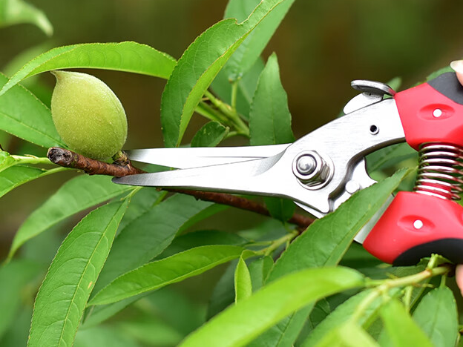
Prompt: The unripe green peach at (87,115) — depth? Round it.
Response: 0.27 m.

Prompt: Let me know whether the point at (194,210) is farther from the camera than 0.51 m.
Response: No.

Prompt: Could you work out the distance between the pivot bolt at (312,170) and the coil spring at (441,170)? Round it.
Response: 0.04 m.

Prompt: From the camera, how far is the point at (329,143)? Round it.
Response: 0.28 m.

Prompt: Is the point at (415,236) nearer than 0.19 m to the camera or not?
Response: No.

